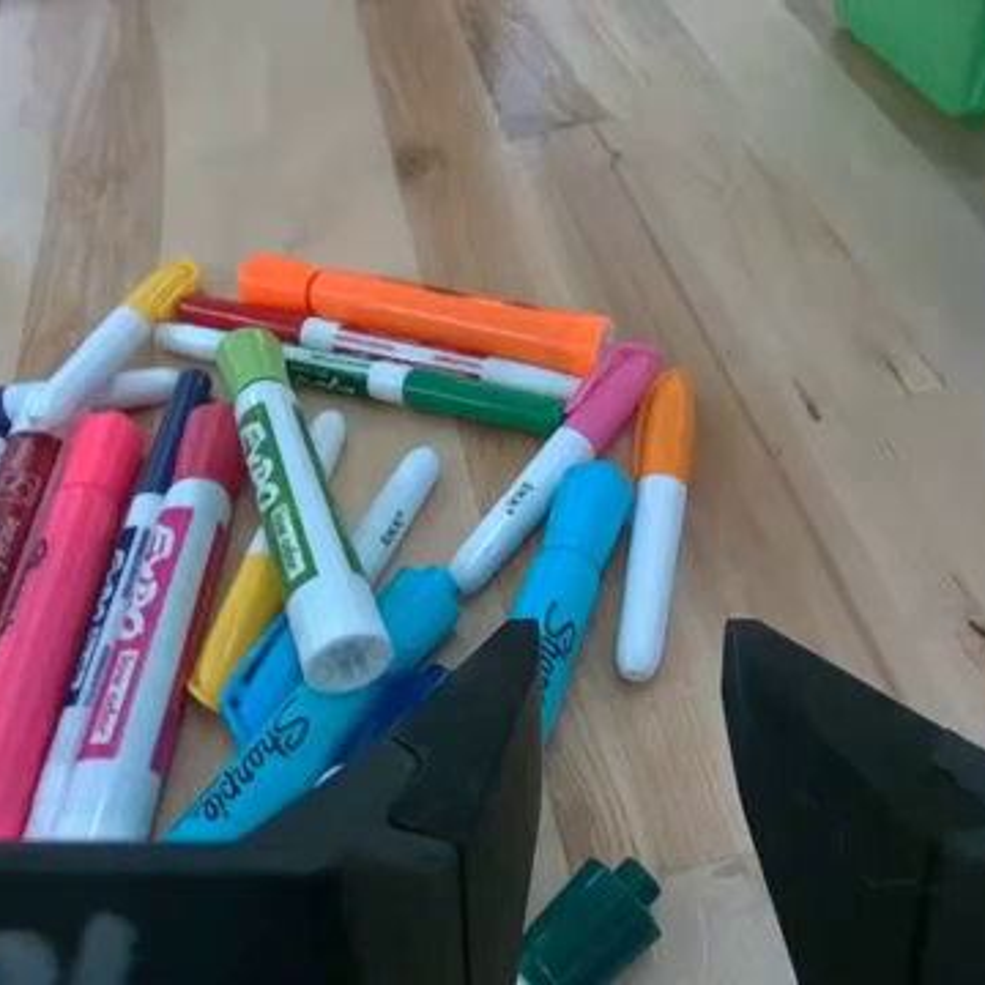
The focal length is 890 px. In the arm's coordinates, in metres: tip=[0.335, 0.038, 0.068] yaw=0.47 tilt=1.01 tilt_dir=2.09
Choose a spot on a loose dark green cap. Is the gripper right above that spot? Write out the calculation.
Loose dark green cap: pixel (600, 917)
Where the gripper would land: (638, 850)
Gap right in the image ≈ -0.007 m
Gap up in the image ≈ -0.017 m
Image right, in the arm's axes = (cos(yaw), sin(yaw)) = (cos(0.47), sin(0.47)) = (0.892, 0.453)
Image up, in the arm's axes = (-sin(yaw), cos(yaw)) = (-0.453, 0.892)
Move = gap right × image right + gap up × image up = -0.007 × (0.892, 0.453) + (-0.017) × (-0.453, 0.892) = (0.001, -0.018) m
Goal = tip + move = (0.335, 0.038) + (0.001, -0.018) = (0.336, 0.020) m
Length of the move = √(0.001² + (-0.018)²) = 0.018 m
Lined up (within 0.02 m)? 0.018 < 0.02, so yes
